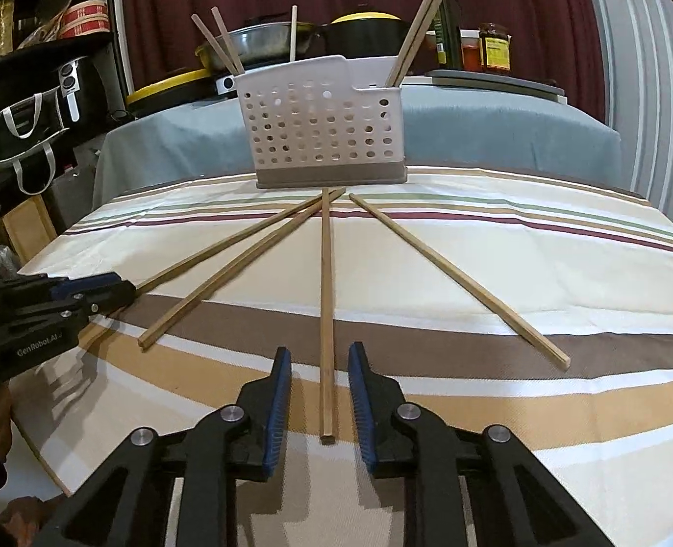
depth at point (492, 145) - 43.3cm
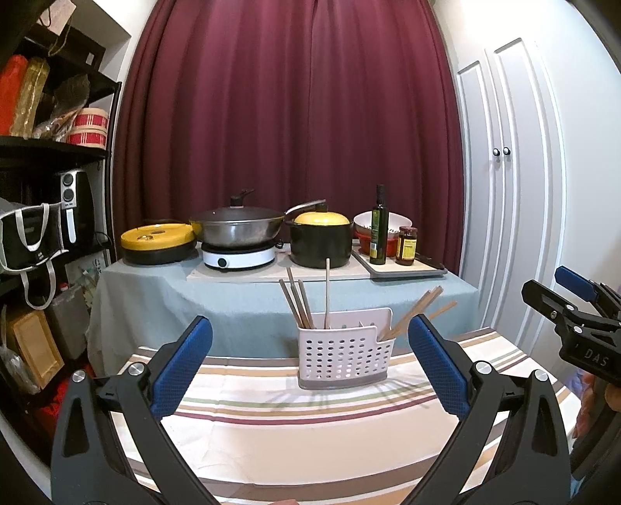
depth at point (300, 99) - 95.8cm
